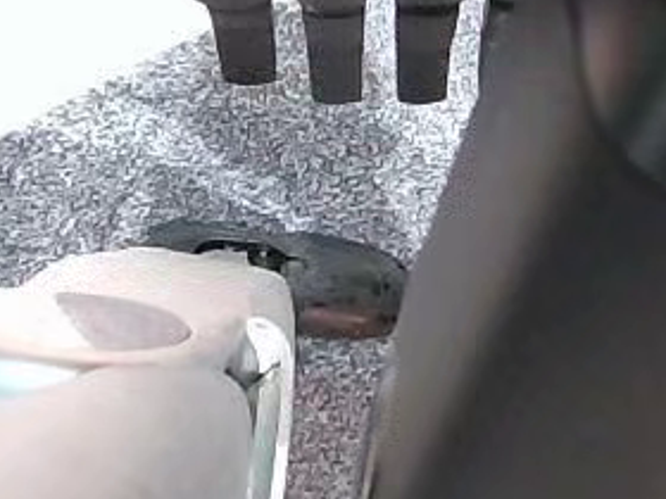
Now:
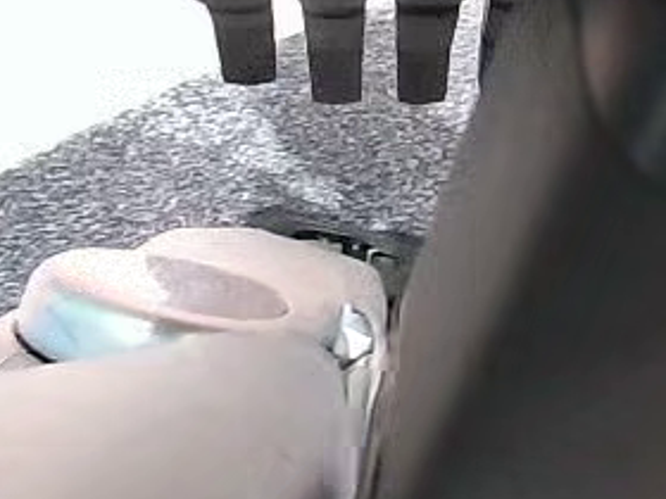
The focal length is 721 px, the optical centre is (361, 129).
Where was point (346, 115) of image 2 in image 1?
[244, 118]
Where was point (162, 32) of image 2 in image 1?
[45, 47]
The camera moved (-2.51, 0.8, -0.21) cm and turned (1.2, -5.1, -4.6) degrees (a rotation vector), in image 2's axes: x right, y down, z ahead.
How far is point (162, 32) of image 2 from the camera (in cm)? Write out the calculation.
Match in image 1: (45, 47)
Lens distortion: small
Without the rotation = (45, 47) rotated by (-1.2, 5.1, 4.6) degrees = (126, 43)
Parallax in x = 126 − 162 = -36 px
Pixels from centre = 126 − 361 = -235 px
Depth = (focal length × move right − pixels from centre × move ahead) / parallax = (721 × (-2.51) − (-235) × (-0.21)) / (-36) = (-1809.71 − 49.35) / (-36) = -1859.06 / (-36) = 51.6 cm
